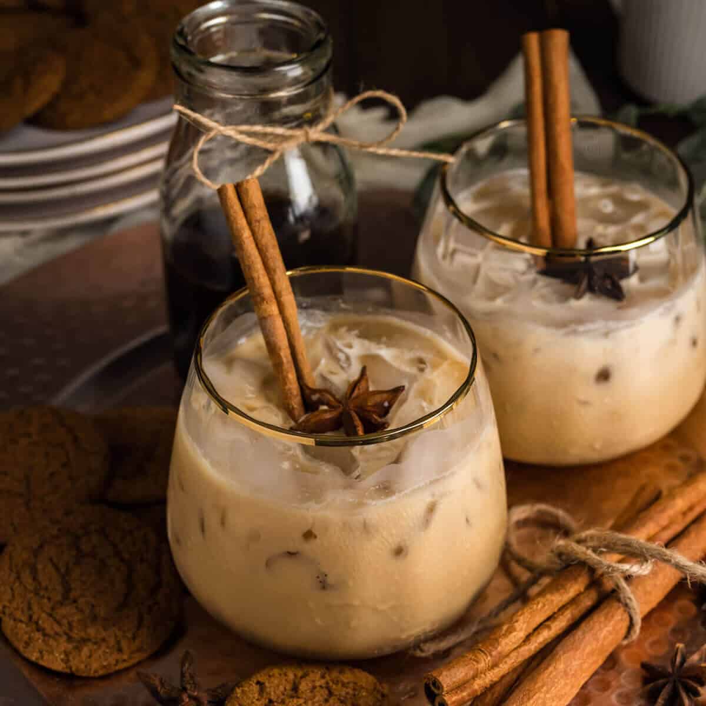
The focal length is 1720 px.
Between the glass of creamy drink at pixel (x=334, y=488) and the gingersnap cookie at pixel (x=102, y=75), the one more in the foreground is the glass of creamy drink.
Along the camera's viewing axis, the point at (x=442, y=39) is 99.5 centimeters out.
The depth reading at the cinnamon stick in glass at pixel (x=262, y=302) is 47.6 centimeters.
